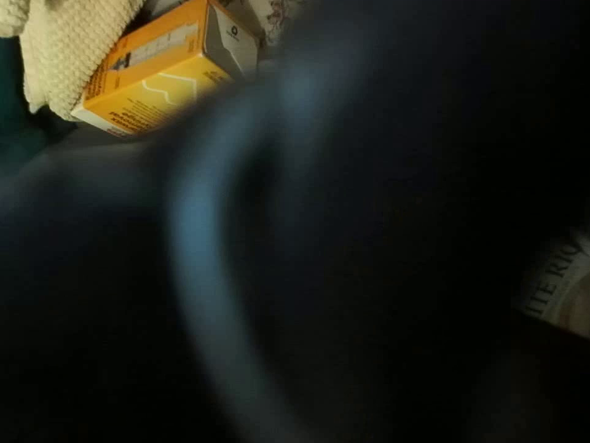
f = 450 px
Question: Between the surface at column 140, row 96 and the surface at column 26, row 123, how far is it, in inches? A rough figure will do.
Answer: 5 inches.

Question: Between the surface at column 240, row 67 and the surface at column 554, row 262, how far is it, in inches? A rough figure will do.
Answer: 8 inches.

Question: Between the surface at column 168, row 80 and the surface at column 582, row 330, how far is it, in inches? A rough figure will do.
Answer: 11 inches.

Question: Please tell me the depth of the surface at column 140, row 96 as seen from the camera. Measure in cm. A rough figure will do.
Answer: 29 centimeters.

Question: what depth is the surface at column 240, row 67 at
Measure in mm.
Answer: 271 millimeters.

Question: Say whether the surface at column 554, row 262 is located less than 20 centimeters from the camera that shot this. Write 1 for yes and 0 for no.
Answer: 0

